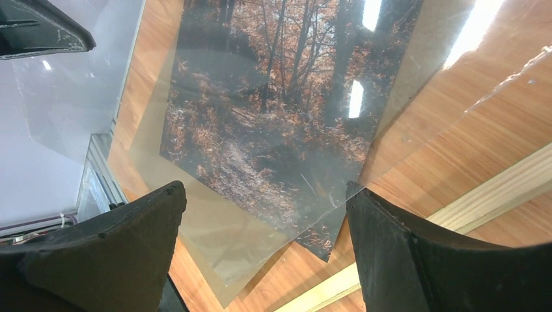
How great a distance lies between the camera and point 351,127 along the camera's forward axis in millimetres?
244

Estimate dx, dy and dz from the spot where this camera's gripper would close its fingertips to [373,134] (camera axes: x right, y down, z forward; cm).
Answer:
(9.1, -3.4, 8.6)

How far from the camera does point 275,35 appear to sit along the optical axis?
0.290 meters

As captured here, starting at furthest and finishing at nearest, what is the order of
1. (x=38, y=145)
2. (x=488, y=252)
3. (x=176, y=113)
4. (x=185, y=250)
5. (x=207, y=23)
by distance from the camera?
(x=38, y=145), (x=185, y=250), (x=176, y=113), (x=207, y=23), (x=488, y=252)

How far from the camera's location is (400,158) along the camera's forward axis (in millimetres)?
231

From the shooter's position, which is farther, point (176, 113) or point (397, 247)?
point (176, 113)

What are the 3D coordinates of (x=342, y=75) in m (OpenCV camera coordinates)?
(0.061, -0.070, 0.247)

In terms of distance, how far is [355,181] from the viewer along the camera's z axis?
25.0 centimetres

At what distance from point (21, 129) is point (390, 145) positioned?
0.709 meters

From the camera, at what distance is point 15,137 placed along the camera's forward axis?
57.6cm

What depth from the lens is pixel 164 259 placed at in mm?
122

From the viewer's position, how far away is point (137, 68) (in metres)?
0.506

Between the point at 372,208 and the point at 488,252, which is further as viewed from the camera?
the point at 372,208

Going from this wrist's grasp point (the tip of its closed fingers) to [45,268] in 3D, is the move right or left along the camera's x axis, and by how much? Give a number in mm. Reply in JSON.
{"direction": "left", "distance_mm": 43}

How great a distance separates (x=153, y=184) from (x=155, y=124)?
0.326 feet

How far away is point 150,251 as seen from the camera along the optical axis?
107 millimetres

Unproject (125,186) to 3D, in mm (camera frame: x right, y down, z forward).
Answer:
(-309, 67, 581)

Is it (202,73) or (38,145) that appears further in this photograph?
(38,145)

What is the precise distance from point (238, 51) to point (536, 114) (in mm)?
272

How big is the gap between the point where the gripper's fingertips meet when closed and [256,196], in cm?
17.0

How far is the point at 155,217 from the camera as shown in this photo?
0.368 ft

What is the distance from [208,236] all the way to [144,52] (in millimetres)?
335

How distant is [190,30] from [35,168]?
1.824 ft

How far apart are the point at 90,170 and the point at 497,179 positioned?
0.792 meters

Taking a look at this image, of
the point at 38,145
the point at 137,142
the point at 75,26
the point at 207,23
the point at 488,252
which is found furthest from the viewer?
the point at 38,145

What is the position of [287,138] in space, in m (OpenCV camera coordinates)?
(0.015, -0.016, 0.285)

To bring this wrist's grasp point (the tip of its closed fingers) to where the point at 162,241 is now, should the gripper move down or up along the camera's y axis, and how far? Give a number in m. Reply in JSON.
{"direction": "down", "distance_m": 0.019}
